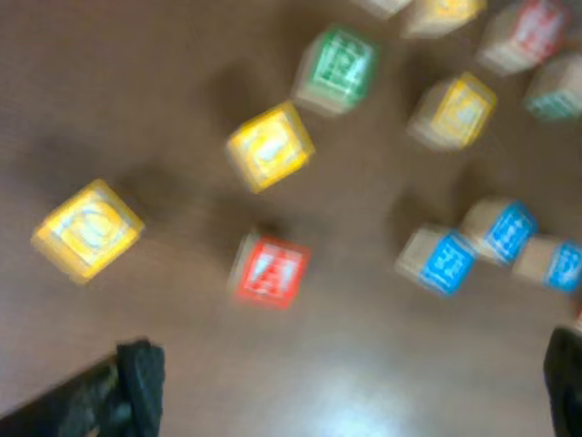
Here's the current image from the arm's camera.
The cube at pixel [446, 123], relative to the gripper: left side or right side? Right for the cube at pixel [446, 123].
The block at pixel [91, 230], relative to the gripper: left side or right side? Left for the block at pixel [91, 230].
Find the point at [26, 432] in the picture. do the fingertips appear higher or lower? In the picture, the fingertips appear higher than the point at [26, 432].
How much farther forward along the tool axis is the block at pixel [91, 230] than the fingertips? 8.8 cm.
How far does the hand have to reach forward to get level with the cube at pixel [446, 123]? I'd say 17.1 cm.
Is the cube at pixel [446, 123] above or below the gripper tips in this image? In the image, the cube at pixel [446, 123] is above the gripper tips.
